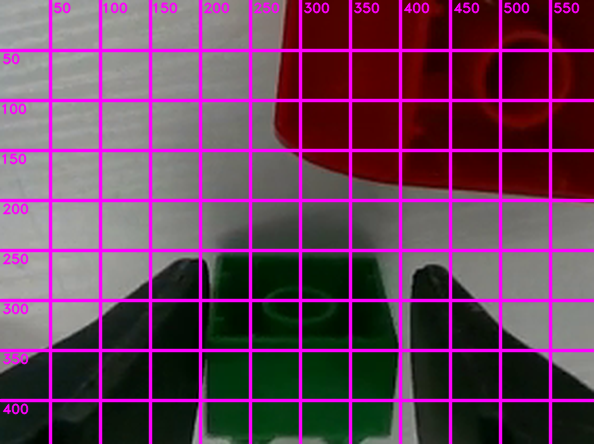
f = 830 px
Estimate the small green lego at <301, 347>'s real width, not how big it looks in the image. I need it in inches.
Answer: roughly 1.2 inches
